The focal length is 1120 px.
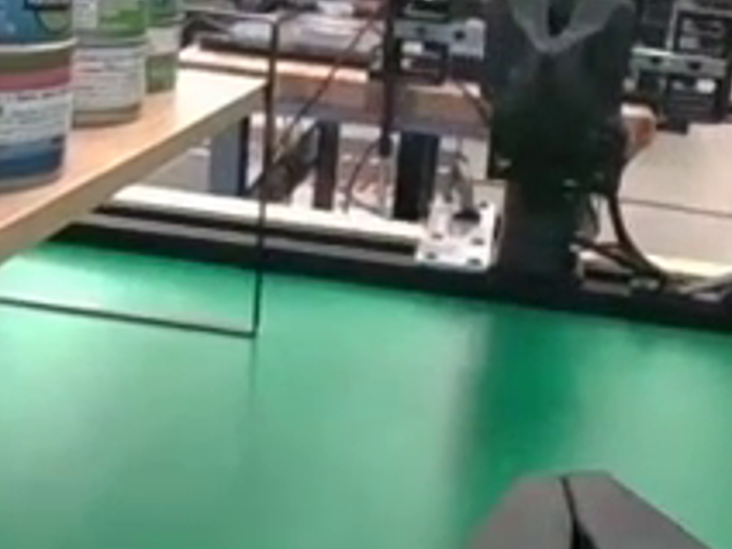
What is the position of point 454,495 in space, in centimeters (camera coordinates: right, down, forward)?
(4.0, 9.8, 49.2)

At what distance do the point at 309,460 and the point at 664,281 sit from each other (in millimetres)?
357

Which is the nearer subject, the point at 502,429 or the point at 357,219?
the point at 502,429

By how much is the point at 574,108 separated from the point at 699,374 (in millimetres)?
193

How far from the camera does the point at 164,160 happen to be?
0.471 meters

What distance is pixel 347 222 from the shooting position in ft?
2.808

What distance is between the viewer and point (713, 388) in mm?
639

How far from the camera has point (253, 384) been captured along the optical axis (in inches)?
23.50

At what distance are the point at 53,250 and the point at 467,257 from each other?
11.18 inches

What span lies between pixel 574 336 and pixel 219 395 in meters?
0.246

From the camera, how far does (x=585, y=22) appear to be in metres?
0.547

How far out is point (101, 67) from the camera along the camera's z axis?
0.466 metres

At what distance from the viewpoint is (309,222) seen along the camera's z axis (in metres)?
0.846

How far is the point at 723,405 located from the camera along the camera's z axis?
2.021ft

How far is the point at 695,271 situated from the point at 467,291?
178 millimetres

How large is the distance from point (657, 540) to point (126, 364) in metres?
0.548

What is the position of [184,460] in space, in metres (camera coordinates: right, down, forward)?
(-0.080, 0.084, 0.509)

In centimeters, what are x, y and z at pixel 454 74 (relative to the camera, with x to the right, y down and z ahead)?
(4.8, -10.5, 59.9)

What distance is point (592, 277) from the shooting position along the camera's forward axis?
77.5 centimetres
